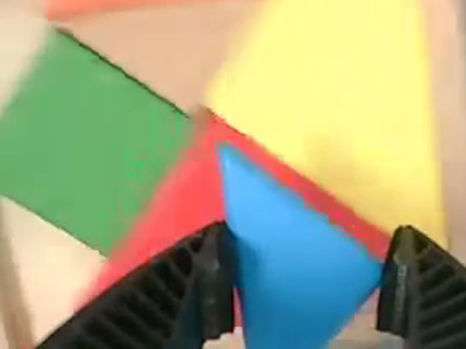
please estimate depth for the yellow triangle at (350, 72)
6.2 inches
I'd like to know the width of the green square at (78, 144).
1.4 inches
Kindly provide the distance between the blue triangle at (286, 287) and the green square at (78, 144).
2.1 inches
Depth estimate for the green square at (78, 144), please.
6.0 inches
